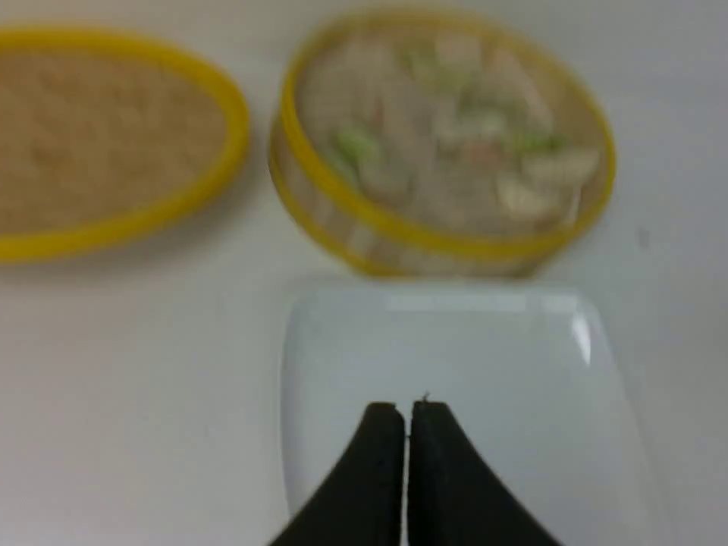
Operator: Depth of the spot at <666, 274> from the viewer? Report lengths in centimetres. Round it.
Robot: 55cm
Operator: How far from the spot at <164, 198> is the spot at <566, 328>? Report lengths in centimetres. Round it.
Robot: 29cm
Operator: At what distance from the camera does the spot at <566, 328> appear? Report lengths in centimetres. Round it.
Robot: 49cm
